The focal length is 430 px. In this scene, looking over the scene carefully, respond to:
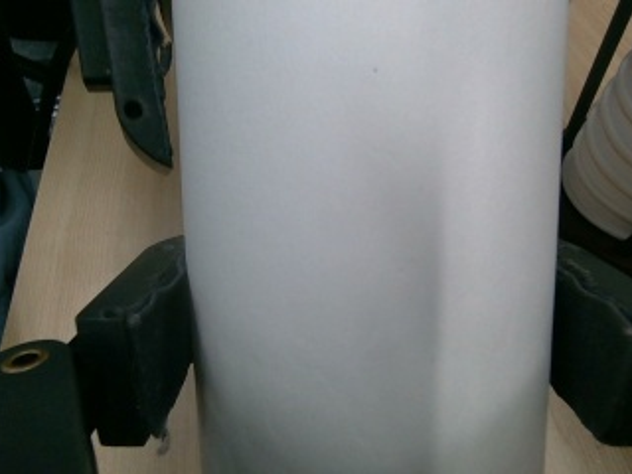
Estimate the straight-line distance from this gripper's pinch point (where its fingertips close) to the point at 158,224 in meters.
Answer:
0.166

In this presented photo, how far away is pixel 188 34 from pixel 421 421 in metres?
0.069

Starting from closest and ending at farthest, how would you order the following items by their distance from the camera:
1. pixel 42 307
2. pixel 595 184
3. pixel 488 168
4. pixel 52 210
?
pixel 488 168
pixel 595 184
pixel 42 307
pixel 52 210

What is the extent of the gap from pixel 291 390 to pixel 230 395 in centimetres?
1.3

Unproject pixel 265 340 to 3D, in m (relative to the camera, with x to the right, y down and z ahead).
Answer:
(-0.008, 0.016, 0.066)

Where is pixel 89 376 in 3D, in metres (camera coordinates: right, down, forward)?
(-0.035, 0.021, 0.066)

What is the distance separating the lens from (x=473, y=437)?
65mm

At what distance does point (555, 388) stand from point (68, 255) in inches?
9.55

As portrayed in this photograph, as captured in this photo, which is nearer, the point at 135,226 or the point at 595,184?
the point at 595,184

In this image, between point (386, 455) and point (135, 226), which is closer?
point (386, 455)

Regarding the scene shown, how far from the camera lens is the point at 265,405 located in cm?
6.8

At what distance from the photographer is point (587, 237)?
0.208 meters

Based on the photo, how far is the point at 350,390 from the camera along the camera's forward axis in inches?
2.48

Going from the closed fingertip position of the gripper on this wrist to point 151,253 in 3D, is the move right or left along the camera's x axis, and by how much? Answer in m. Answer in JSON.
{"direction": "left", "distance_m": 0.043}

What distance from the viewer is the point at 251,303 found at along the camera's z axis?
6.6 cm

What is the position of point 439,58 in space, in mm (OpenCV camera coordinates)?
(16, -23, 56)

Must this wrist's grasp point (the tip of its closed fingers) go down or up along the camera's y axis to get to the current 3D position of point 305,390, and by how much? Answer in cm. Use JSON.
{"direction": "down", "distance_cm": 1.7}

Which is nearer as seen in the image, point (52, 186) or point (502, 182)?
point (502, 182)

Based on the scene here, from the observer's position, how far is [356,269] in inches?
2.38

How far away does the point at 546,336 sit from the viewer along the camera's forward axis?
0.238 ft

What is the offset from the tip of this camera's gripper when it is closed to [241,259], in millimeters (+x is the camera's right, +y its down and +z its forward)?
(-22, -3, -46)

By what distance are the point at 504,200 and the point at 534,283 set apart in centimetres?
1.6

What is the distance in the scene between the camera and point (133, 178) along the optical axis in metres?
0.263

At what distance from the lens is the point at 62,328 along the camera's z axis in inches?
8.55

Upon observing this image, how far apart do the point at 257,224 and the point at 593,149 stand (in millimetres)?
193

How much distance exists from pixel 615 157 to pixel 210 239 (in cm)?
18.9

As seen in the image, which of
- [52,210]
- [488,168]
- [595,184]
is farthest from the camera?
[52,210]
